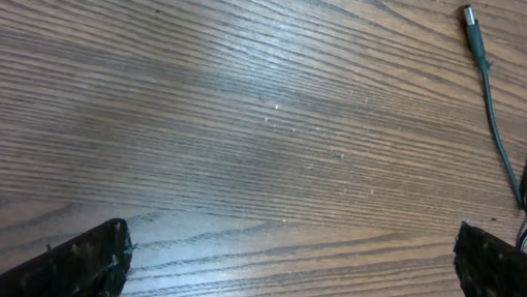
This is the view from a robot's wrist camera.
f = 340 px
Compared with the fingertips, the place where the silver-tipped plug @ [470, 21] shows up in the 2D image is higher.
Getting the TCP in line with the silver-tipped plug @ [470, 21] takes 12.6 cm to the right and 3.1 cm up.
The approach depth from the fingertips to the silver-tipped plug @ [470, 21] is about 18.0 cm.
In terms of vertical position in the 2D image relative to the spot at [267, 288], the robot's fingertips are further up.
